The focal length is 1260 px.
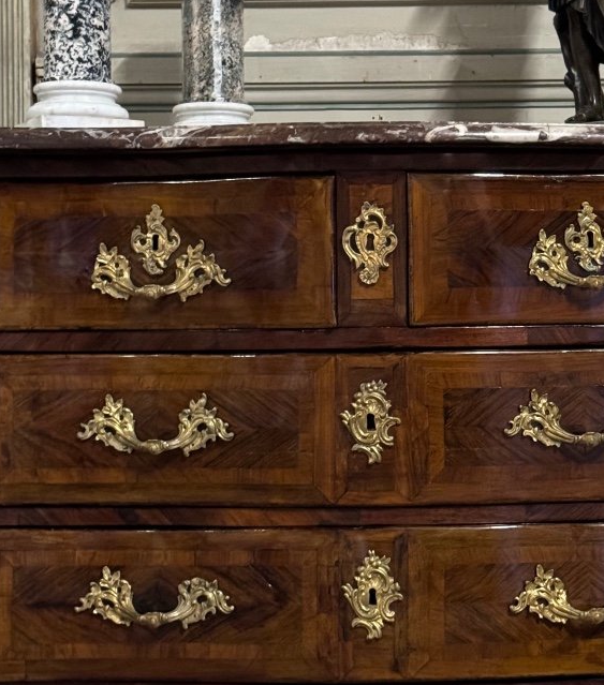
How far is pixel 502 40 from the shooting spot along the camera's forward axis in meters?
2.04

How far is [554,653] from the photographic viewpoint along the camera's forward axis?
153 cm

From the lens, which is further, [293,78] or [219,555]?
[293,78]

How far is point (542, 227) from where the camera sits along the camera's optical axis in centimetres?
152

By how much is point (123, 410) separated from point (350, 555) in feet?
1.08

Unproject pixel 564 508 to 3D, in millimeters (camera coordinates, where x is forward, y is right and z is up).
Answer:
(1530, 322, -204)

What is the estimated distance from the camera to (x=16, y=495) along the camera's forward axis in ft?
5.20

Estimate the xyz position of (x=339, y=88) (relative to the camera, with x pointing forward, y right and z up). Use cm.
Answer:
(205, 6, 42)

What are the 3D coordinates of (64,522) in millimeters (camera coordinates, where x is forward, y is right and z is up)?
(1580, -290, -221)

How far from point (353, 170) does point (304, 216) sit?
0.08m

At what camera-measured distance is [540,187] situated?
152 centimetres

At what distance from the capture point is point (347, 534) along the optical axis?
1.53 metres

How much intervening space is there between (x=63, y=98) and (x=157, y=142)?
0.29 metres

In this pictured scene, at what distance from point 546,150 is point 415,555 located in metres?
0.52

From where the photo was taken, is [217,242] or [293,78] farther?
[293,78]

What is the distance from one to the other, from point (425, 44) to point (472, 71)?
9cm

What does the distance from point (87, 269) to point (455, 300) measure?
0.45 m

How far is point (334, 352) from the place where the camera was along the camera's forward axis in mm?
1531

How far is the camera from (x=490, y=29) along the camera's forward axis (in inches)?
80.3

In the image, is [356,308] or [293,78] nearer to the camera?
[356,308]

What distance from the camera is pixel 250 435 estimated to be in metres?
1.55
